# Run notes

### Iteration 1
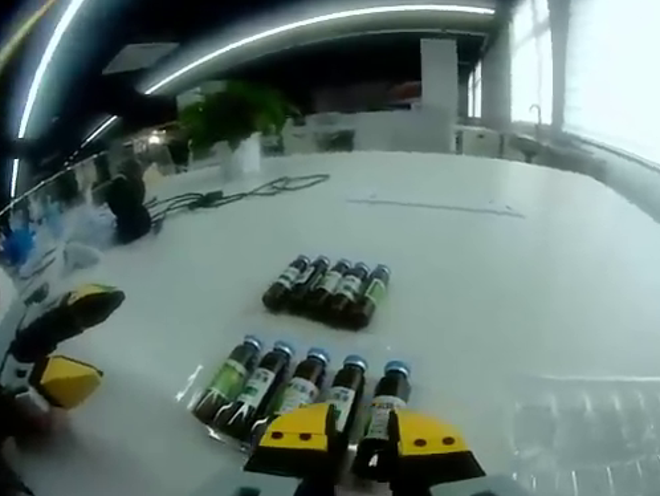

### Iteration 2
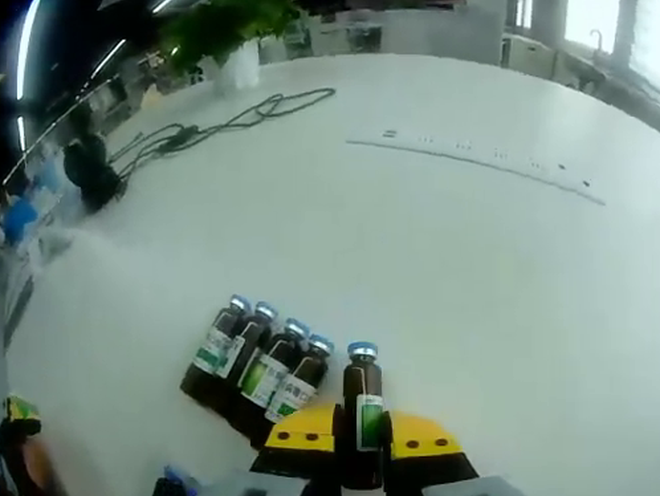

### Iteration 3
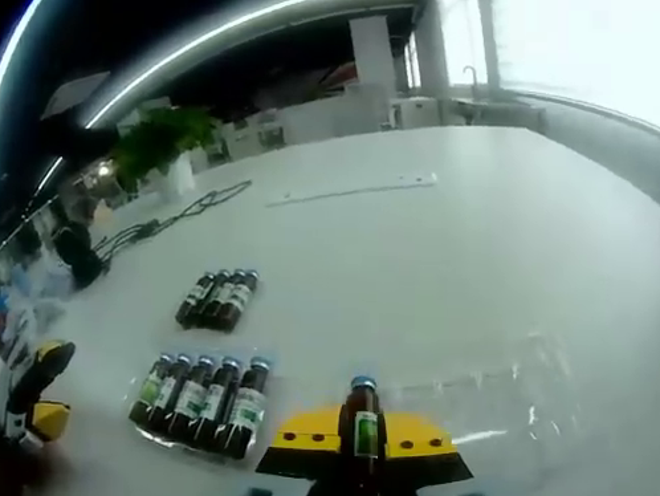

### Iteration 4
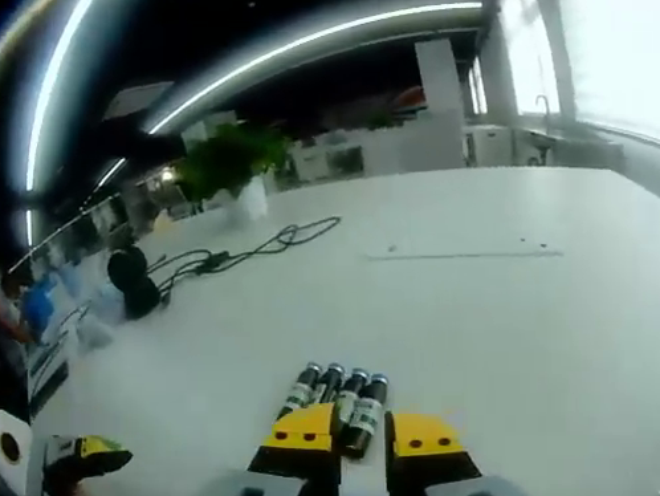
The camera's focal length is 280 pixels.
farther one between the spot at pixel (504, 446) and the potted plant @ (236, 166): The potted plant @ (236, 166).
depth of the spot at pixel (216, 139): 28.1 in.
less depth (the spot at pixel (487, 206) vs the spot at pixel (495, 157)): The spot at pixel (487, 206).
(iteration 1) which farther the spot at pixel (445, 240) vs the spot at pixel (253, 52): The spot at pixel (253, 52).
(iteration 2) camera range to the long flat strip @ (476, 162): 9.6 in.
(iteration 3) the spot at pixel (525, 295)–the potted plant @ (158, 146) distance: 35.8 in.
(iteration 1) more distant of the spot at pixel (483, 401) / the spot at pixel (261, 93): The spot at pixel (261, 93).
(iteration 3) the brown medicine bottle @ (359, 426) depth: 3.4 in.
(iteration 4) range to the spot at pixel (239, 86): 162.8 in.
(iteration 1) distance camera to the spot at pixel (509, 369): 5.6 in.
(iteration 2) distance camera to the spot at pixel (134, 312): 7.9 in.
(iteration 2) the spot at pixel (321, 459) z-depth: 2.5 in.
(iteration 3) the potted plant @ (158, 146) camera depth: 27.0 in.
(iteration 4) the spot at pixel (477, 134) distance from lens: 91.4 in.
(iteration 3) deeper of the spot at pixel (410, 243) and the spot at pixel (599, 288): The spot at pixel (410, 243).
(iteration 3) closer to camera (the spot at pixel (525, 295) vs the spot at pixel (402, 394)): The spot at pixel (402, 394).
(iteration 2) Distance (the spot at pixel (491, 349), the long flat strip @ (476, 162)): 7.6 in.
